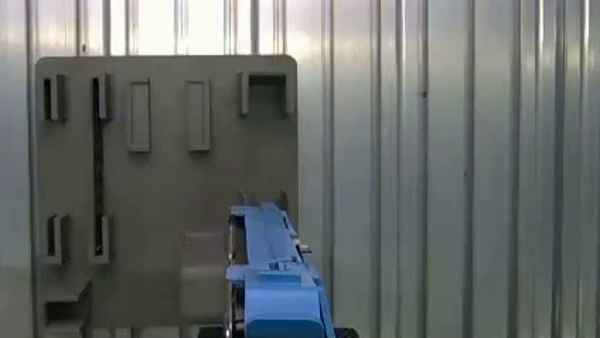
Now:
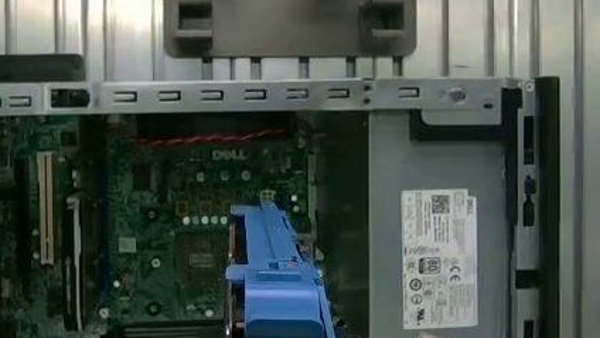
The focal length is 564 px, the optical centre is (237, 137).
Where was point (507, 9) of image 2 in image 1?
[394, 272]
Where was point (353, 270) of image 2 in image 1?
out of view
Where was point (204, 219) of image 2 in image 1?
out of view
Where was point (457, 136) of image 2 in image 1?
out of view
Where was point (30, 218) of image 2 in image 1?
out of view
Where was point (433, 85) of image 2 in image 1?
out of view
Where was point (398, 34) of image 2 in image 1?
hidden
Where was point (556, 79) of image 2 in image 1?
out of view
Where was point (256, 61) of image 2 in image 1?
[137, 333]
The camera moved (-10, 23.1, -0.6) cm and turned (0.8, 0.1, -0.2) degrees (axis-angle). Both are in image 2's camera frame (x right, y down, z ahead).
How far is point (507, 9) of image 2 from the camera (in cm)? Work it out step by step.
Match in image 1: (394, 272)
Lens distortion: small
With the camera's turn undone = (394, 272) rotated by (-0.8, -0.1, 0.2) degrees = (393, 281)
Disparity in y = 281 − 9 = 272 px
Pixels from centre = 281 − 137 = 144 px
Depth = (focal length × move down − pixels from centre × move ahead) / disparity = (564 × 23.1 − 144 × (-0.6)) / 272 = (13028.4 − (-86.4)) / 272 = 13114.8 / 272 = 48.2 cm
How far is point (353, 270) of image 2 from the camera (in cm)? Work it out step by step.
Match in image 1: out of view, so can't triangulate
Estimated depth ≈ 34.5 cm
